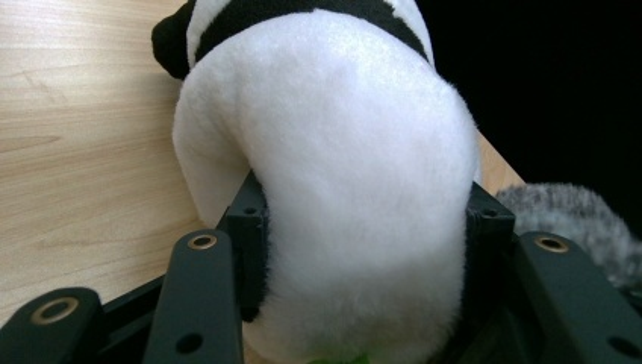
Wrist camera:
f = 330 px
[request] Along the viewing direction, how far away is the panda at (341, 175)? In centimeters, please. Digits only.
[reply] 7.7
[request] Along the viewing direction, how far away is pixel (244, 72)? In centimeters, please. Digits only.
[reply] 8.3
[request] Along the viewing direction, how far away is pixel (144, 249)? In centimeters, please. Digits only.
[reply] 16.5
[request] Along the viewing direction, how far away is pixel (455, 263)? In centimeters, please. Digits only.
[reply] 7.9
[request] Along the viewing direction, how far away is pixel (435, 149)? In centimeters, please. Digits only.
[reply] 7.8
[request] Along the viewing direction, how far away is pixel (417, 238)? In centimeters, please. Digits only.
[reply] 7.7
